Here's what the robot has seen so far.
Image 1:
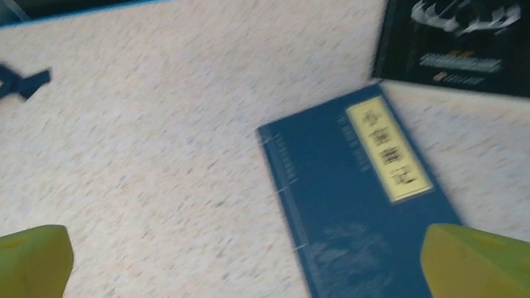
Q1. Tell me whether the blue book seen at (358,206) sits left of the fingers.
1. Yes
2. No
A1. 2

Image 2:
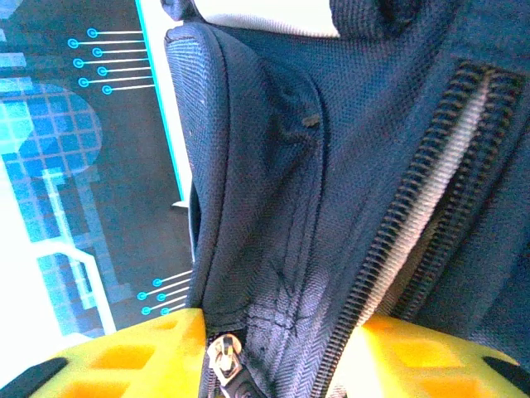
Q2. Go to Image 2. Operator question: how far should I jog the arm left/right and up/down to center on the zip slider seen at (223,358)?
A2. left by 1.4 centimetres; down by 1.2 centimetres

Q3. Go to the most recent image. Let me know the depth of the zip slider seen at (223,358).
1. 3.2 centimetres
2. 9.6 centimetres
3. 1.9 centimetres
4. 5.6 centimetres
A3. 2

